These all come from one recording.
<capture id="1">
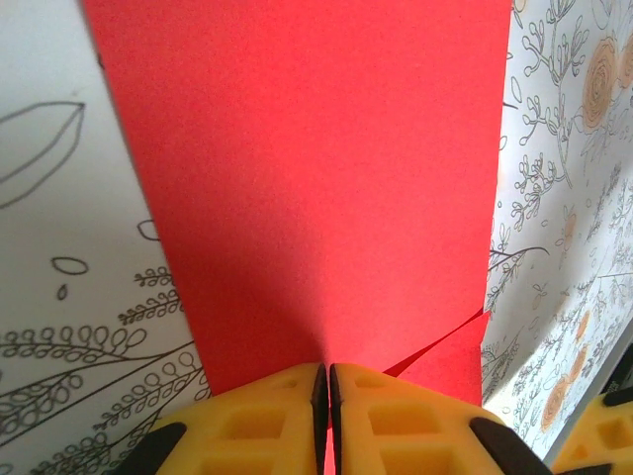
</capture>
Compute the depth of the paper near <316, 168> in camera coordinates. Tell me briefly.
Roughly 7.8 centimetres.

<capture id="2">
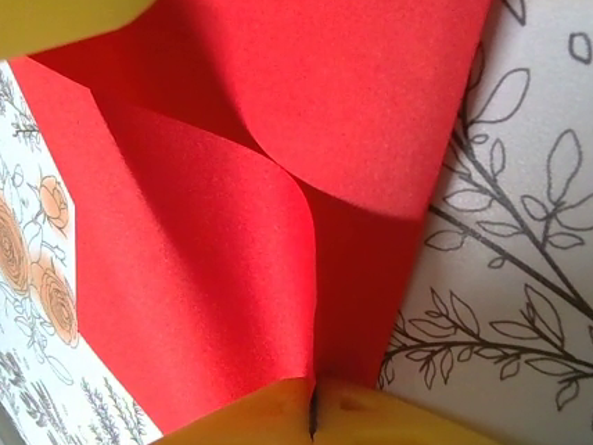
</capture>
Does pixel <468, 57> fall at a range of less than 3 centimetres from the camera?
nope

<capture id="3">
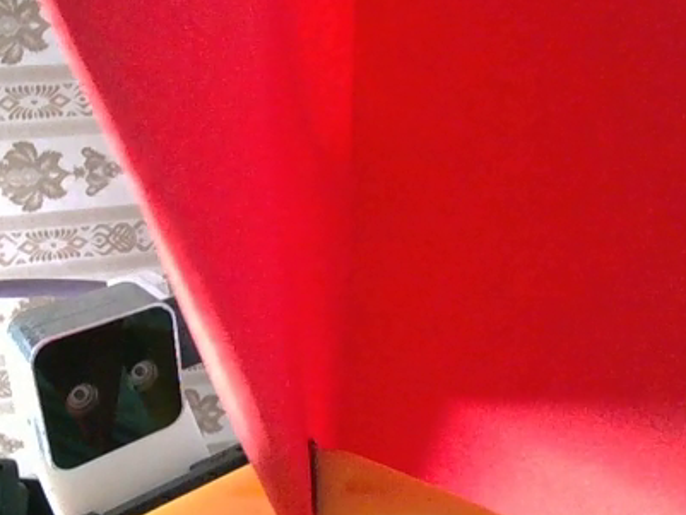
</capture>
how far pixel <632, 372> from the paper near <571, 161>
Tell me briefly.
About 3.9 centimetres apart.

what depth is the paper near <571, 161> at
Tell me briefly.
Somewhere near 11.7 centimetres.

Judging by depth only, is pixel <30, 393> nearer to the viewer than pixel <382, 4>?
nope

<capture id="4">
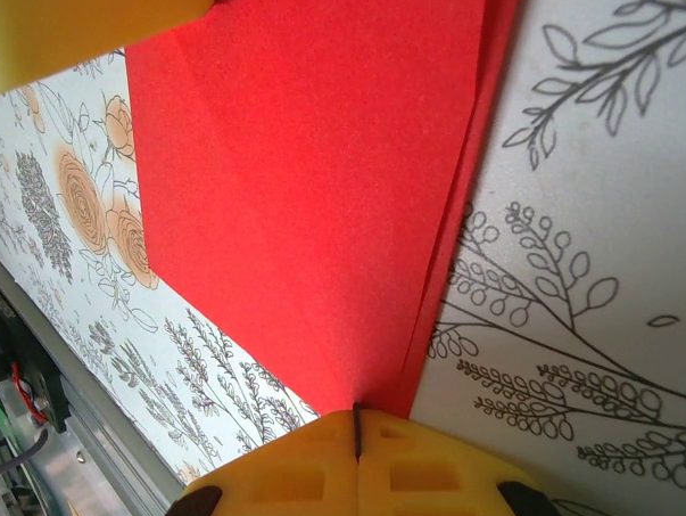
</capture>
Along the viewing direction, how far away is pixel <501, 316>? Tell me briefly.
I'd estimate 6.3 centimetres.

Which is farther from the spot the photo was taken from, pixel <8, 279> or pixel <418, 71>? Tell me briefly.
The more distant is pixel <8, 279>.

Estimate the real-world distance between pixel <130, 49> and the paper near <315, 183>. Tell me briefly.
It comes to 6.7 centimetres.

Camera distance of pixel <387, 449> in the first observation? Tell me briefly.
It's 5.6 centimetres away.

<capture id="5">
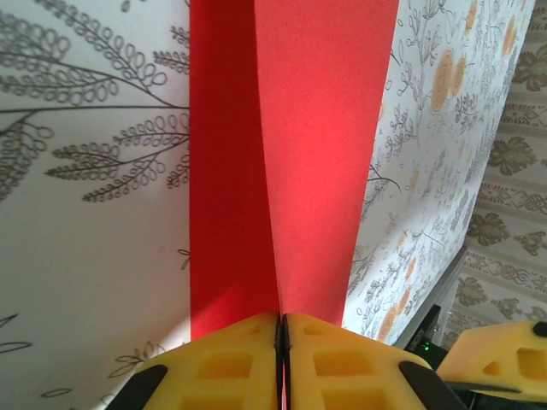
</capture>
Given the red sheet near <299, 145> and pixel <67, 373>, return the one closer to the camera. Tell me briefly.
Pixel <67, 373> is closer to the camera.

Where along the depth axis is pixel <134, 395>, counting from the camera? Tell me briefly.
Looks like 5.4 centimetres.

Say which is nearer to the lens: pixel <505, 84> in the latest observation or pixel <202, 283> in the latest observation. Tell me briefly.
That would be pixel <202, 283> in the latest observation.

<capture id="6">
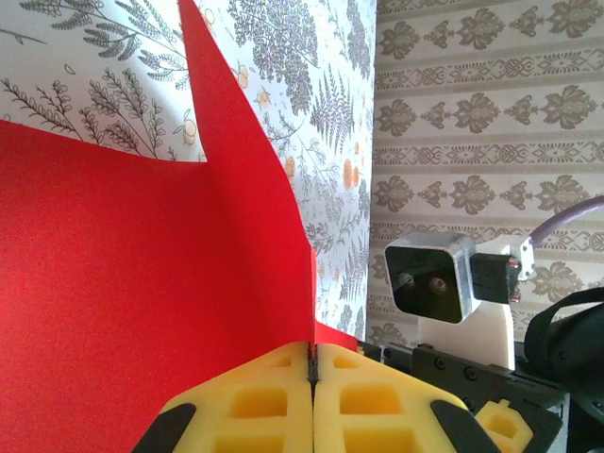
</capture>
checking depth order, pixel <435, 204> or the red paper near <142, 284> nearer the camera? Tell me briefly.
That's the red paper near <142, 284>.

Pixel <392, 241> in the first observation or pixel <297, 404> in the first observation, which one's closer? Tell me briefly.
Pixel <297, 404> in the first observation is closest.

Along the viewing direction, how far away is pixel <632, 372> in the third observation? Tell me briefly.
I'd say 12.2 centimetres.

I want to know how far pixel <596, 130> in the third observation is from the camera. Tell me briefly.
11.4 centimetres from the camera.

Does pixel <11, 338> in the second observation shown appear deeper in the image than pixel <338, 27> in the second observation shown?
yep

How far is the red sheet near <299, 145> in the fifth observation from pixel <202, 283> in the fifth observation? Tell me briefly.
That's roughly 4.7 centimetres.

